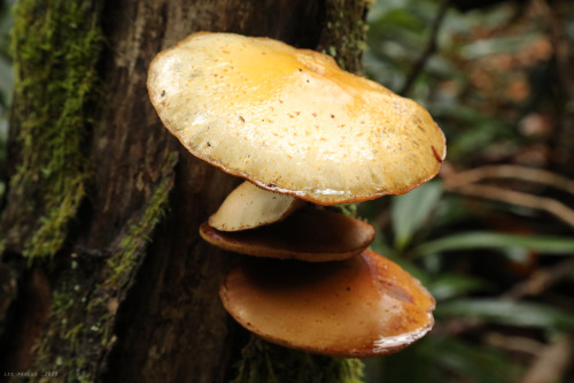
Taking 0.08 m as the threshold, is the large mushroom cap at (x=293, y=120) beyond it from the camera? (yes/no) Yes.
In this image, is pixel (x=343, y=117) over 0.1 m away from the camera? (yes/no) Yes.
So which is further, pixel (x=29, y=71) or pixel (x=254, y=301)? Pixel (x=29, y=71).
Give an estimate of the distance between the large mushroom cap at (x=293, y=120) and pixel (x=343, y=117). About 0.016 m.
